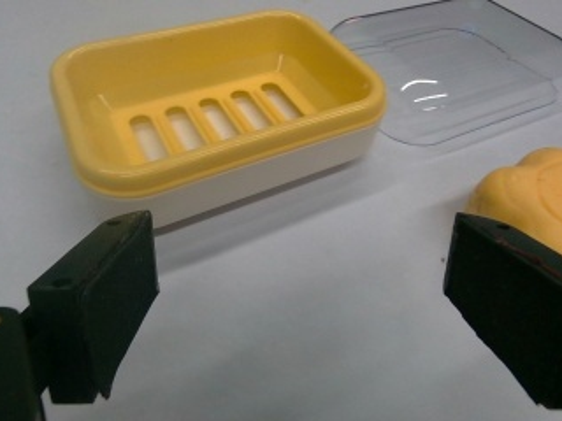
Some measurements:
> Give me the range from the camera to the point at (480, 49).
A) 13.6 cm
B) 26.5 cm
B
> Report the depth value at the point at (197, 51).
A) 35.0 cm
B) 18.8 cm
C) 65.1 cm
D) 10.1 cm
B
> Let me check the distance from the yellow soap dish @ (216, 113) to the point at (480, 49).
A) 9.4 cm
B) 13.5 cm
C) 19.4 cm
C
> what is distance of the yellow soap dish @ (216, 113) to the camera
A) 19.1 cm
B) 37.4 cm
A
> The point at (234, 132) is it farther from camera than the point at (223, 265)?
A) Yes
B) No
A
> Camera distance of the point at (14, 30)?
A) 23.7 cm
B) 13.5 cm
A
> Depth check: is the point at (7, 113) in front of the point at (432, 400) from the camera's point of view?
A) No
B) Yes
A
